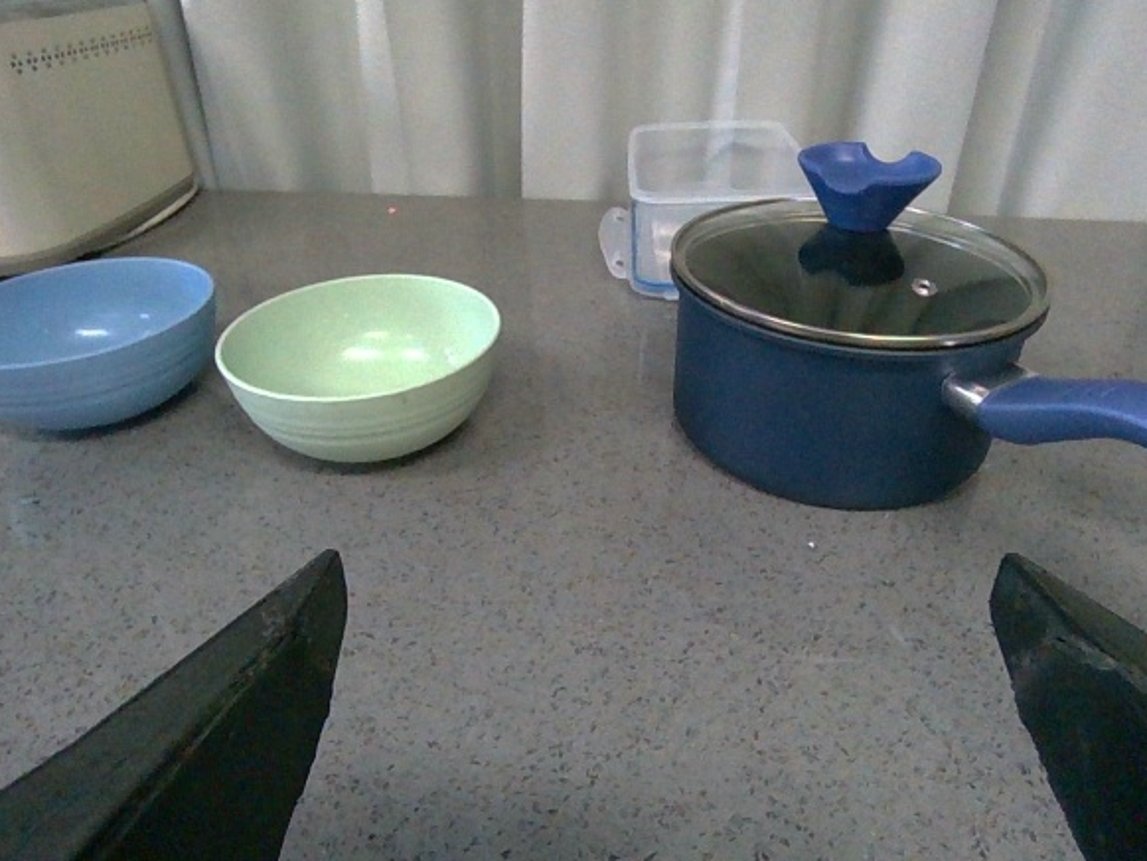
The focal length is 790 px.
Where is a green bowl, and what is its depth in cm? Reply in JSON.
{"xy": [362, 368], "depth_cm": 42.9}
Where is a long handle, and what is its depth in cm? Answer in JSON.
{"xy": [1019, 407], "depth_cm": 27.8}
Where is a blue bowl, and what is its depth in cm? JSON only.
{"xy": [129, 356], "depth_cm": 36.7}
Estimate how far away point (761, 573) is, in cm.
31.2
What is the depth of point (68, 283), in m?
0.447
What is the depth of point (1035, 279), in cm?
33.9
